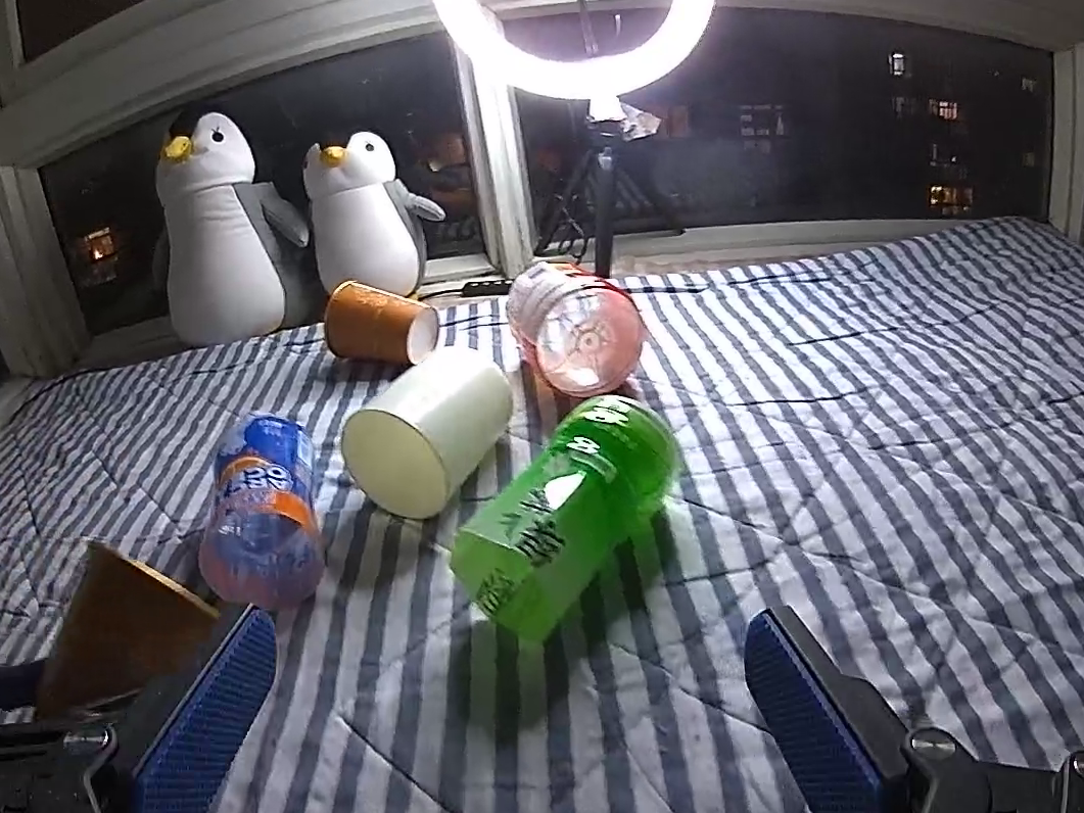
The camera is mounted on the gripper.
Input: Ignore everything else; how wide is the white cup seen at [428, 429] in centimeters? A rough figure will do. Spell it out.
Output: seven centimetres
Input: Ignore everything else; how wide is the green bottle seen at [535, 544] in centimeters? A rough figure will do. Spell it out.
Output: five centimetres
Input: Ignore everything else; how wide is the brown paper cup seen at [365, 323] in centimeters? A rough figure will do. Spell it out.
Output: six centimetres
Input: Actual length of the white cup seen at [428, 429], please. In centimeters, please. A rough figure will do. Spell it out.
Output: eleven centimetres
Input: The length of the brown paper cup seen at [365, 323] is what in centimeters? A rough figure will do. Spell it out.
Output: ten centimetres
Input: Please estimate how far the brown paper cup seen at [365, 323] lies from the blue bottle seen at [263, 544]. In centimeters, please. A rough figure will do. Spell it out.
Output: twenty-eight centimetres
